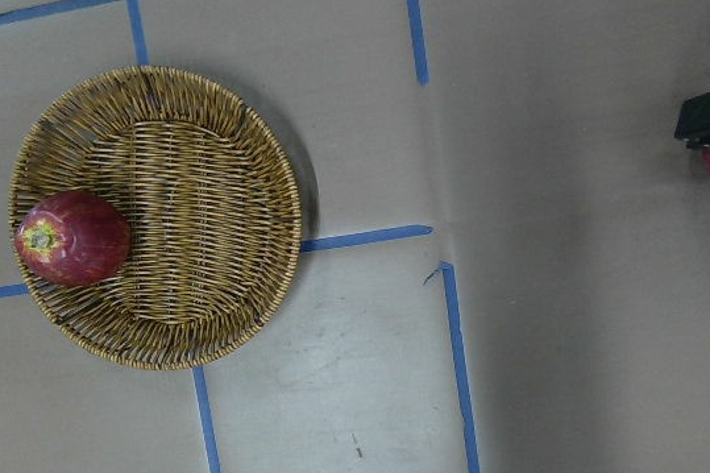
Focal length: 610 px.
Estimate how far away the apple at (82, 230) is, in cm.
47.6
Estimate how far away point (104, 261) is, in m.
0.49
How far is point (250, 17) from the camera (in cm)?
51.7
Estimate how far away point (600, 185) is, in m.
0.51
